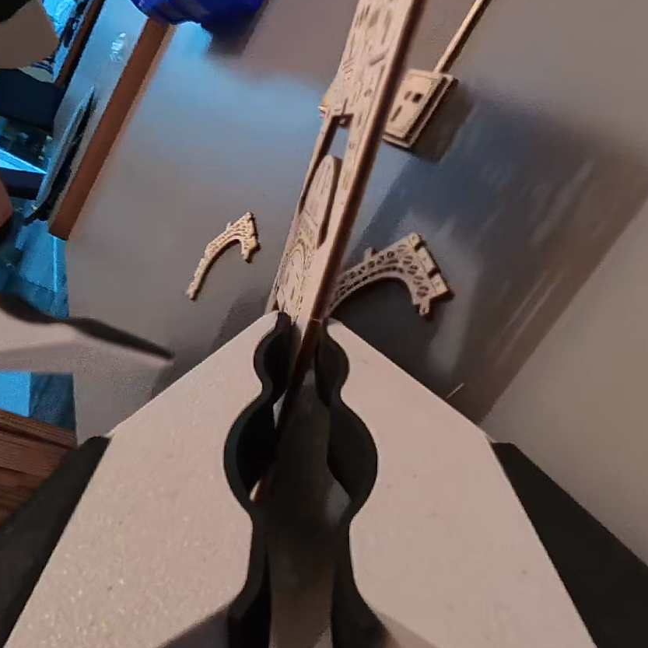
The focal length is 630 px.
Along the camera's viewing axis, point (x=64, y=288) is 188.8 inches out.
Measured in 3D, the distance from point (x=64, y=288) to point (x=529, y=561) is 202.7 inches.
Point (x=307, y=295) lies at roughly 5.4 inches from the camera.
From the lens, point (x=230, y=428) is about 3.7 inches away.
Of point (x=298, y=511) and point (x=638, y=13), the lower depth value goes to point (x=638, y=13).
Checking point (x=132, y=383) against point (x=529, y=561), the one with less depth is point (x=529, y=561).
